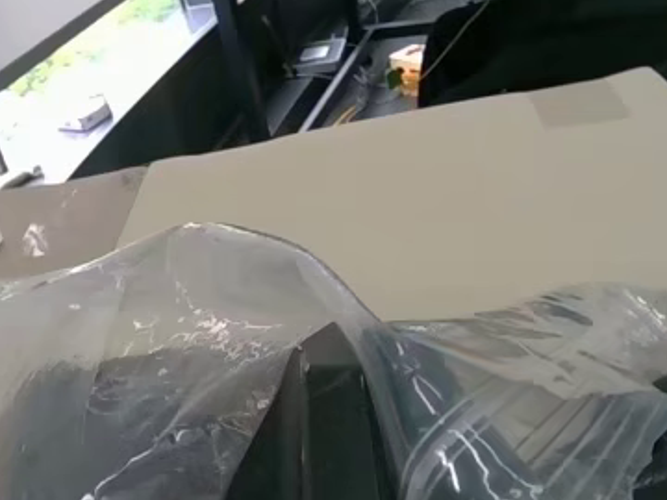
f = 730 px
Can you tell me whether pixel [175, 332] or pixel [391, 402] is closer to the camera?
pixel [391, 402]
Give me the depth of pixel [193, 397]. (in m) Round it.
0.12
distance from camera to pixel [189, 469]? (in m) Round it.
0.11
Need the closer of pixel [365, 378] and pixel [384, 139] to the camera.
pixel [365, 378]
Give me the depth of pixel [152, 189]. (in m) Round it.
0.51
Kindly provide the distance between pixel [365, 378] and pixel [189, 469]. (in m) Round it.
0.05
